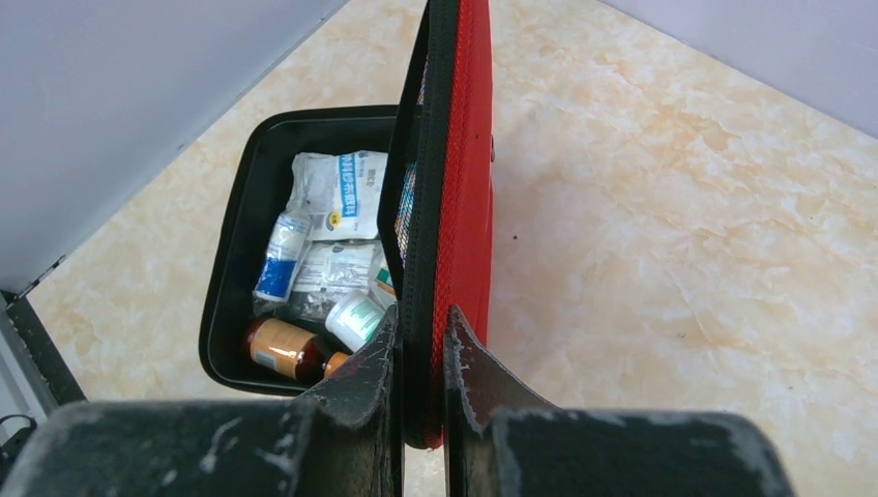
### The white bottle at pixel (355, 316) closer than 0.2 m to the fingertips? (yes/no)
no

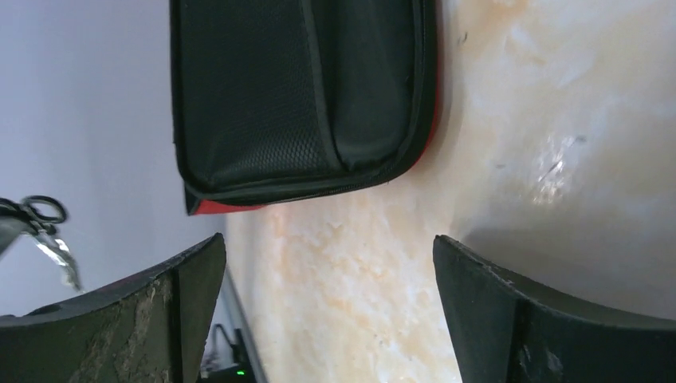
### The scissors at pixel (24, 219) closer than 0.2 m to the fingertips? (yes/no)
no

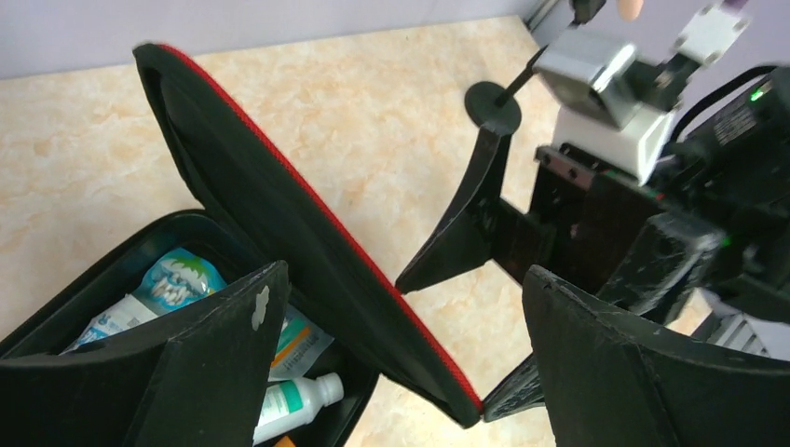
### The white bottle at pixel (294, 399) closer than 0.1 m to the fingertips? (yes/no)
no

